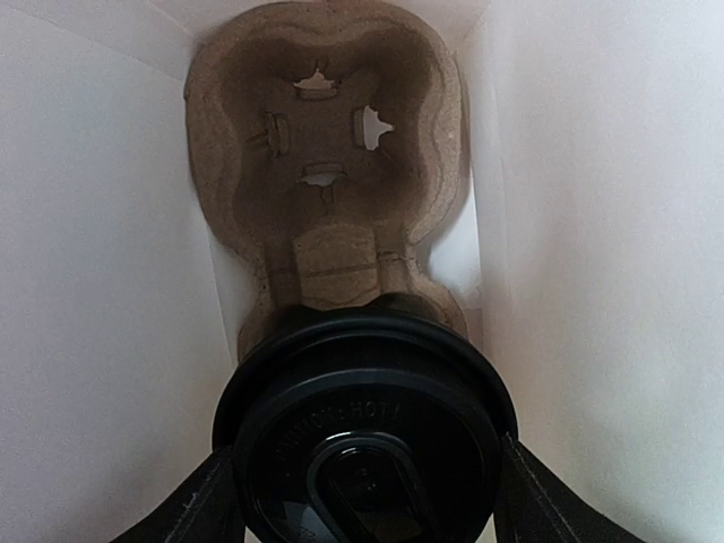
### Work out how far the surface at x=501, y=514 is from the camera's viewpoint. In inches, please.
3.3 in

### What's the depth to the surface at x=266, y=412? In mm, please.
79 mm

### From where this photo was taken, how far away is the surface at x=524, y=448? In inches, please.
3.3 in

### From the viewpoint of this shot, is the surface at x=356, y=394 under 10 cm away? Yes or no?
Yes

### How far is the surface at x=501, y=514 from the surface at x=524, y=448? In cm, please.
2.1 cm

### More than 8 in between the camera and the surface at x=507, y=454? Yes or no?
No

